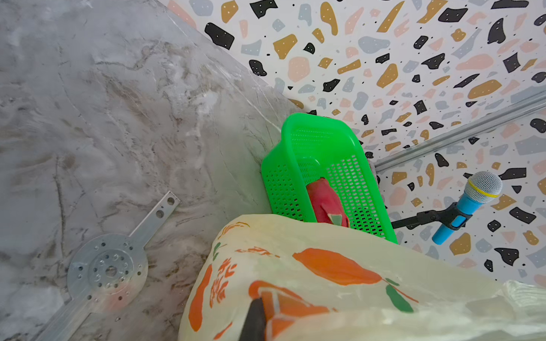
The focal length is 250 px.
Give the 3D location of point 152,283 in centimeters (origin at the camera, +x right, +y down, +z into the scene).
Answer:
(-12.8, 11.2, 26.3)

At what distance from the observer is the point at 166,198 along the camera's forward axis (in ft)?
0.980

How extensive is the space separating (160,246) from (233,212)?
0.114 metres

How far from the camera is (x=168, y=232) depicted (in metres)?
0.292

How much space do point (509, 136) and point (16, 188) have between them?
978mm

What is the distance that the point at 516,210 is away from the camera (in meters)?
0.637

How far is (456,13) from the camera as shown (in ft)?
1.528

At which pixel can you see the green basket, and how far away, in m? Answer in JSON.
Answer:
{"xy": [302, 138], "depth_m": 0.469}

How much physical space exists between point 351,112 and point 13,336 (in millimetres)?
691

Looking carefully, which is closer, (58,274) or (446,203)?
(58,274)

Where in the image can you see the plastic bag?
(361, 324)

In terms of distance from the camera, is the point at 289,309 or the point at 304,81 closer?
the point at 289,309

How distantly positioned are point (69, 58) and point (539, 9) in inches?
29.44

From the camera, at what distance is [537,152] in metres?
0.638

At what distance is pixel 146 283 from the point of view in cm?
25.9

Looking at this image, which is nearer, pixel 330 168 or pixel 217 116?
pixel 217 116

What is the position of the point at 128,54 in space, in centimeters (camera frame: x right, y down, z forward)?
(-19.2, -14.3, 33.1)

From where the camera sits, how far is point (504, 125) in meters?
0.695

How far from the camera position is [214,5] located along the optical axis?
1.428 ft
